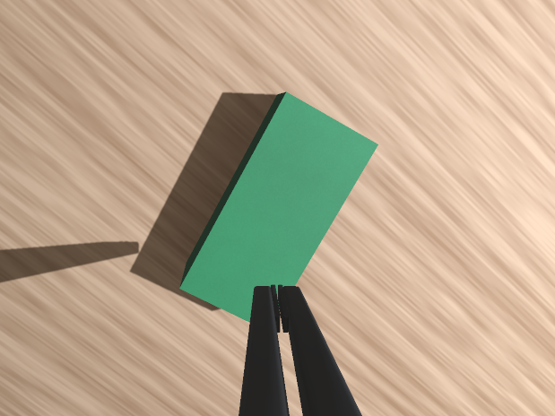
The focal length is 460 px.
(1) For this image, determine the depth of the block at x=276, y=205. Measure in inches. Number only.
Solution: 7.8
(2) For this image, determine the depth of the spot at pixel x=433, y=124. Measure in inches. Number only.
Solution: 9.3
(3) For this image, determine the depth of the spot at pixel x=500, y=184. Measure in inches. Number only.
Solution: 9.7
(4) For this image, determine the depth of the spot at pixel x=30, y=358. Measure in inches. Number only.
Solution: 9.4
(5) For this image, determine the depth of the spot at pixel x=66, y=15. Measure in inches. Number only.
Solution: 8.1
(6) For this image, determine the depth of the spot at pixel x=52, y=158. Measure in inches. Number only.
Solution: 8.6
